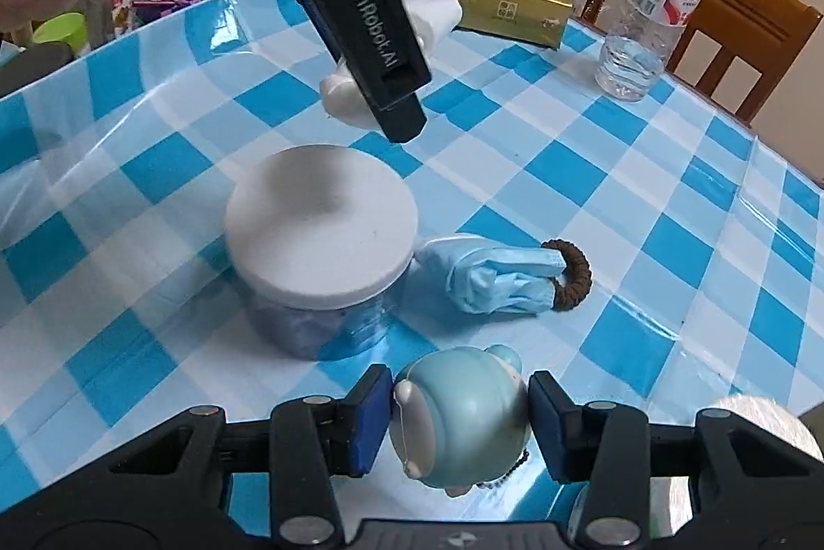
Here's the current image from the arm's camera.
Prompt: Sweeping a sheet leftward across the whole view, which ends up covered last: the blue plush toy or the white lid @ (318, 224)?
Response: The white lid

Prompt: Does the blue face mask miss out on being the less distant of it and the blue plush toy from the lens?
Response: Yes

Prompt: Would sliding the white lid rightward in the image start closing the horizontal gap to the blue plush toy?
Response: Yes

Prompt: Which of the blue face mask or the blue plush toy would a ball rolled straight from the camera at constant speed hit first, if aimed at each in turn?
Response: The blue plush toy

